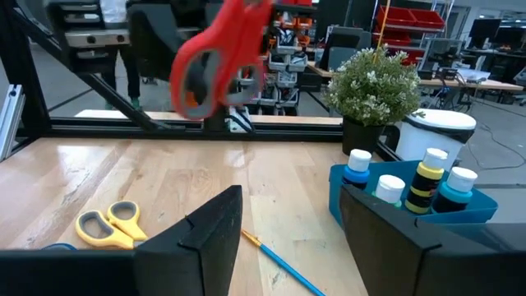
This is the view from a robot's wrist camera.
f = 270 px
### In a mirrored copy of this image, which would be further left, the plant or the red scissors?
The plant.

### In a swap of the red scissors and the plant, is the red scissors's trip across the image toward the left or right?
Right.

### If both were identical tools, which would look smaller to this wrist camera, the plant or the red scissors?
The plant.

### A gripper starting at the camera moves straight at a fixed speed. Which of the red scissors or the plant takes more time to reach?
The plant.

